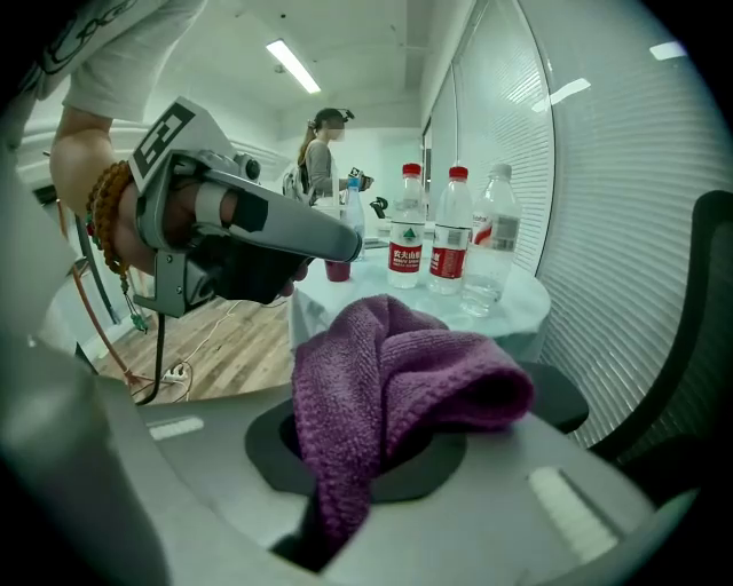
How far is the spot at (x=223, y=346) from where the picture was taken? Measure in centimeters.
About 108.4 centimeters
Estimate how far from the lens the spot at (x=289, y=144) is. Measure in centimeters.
About 341.1 centimeters
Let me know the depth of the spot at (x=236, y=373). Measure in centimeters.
About 89.1 centimeters
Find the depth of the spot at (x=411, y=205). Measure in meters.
About 0.281 meters
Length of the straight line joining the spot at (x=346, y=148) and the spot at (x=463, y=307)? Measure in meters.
About 4.479 meters
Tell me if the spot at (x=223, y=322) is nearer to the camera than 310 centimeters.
Yep
